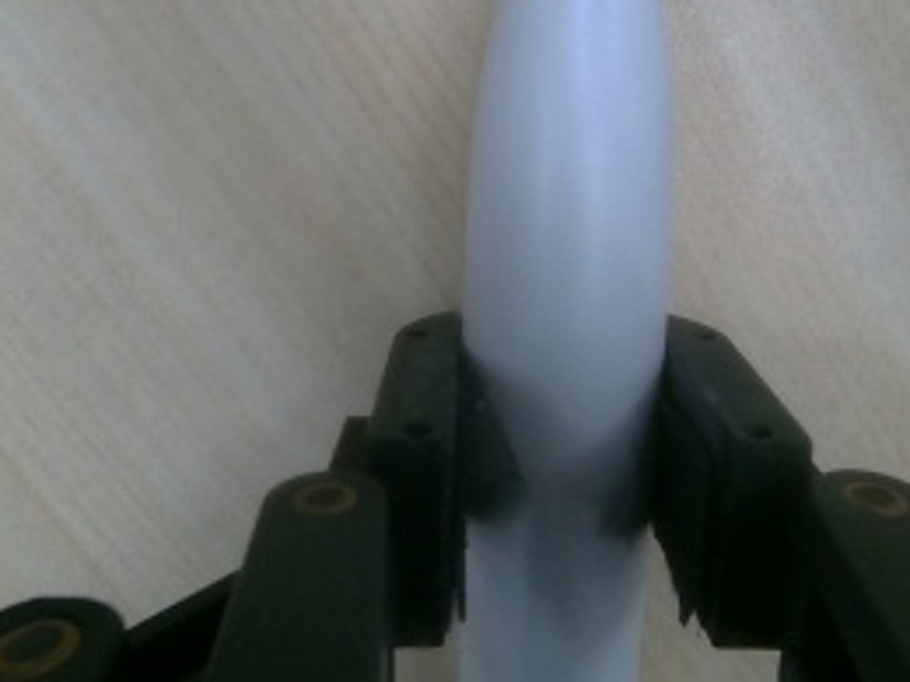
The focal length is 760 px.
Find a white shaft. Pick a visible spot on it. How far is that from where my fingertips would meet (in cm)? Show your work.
Where the fingertips would meet: pixel (541, 366), depth ≈ 11.2 cm
White shaft: pixel (568, 190), depth ≈ 7.6 cm
Forward = object depth − fingertip depth = 7.6 − 11.2 = -3.6 cm
Right of the fingertips ≈ 0.0 cm
Down from the fingertips ≈ -2.0 cm
Distance = √(forward² + right² + down²) = √((-3.6)² + 0.0² + (-2.0)²) = 4.1 cm
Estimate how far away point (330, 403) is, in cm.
11.6
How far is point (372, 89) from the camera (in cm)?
10.4
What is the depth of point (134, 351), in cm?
11.3
